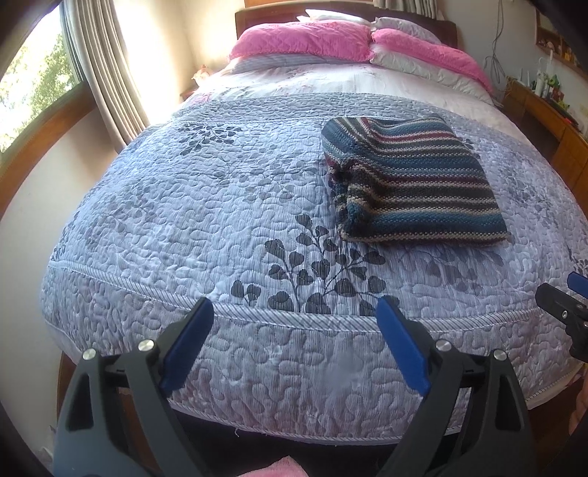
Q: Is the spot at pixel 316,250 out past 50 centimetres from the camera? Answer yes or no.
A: No.
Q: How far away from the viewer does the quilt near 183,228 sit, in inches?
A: About 12.5 inches.
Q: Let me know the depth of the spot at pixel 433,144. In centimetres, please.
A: About 28.3 centimetres.
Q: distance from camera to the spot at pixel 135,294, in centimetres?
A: About 24.7 centimetres.
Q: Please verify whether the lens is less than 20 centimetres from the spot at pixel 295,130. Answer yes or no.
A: No.
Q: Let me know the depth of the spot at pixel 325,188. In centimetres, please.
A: About 34.6 centimetres.
